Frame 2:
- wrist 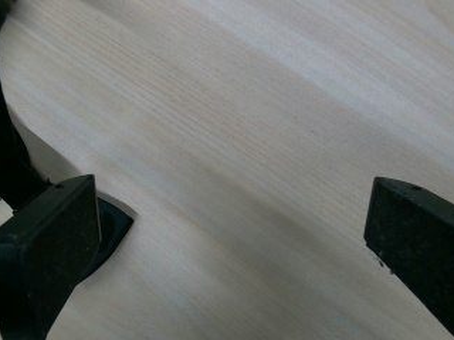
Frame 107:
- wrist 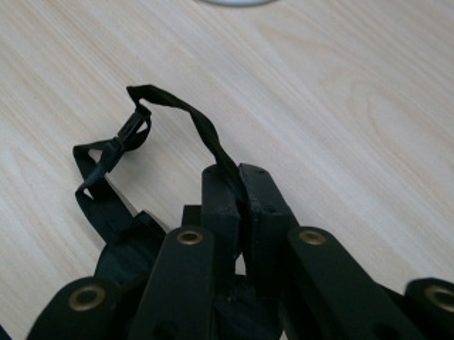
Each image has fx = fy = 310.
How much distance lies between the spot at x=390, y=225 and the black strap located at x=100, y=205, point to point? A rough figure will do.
18 centimeters
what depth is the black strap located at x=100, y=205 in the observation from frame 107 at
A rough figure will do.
17 centimeters
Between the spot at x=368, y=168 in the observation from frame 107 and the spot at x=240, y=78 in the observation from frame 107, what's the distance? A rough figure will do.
10 centimeters
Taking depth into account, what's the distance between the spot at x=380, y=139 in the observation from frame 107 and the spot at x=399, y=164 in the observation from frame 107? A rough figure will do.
2 centimeters
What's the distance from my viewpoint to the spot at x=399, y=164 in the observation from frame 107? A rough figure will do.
21 centimeters
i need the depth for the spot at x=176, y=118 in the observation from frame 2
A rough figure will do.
14 centimeters
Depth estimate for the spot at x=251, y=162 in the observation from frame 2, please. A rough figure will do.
14 centimeters
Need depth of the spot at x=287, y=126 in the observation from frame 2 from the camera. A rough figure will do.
14 centimeters
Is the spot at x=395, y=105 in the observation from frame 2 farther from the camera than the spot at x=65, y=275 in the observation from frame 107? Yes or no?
No
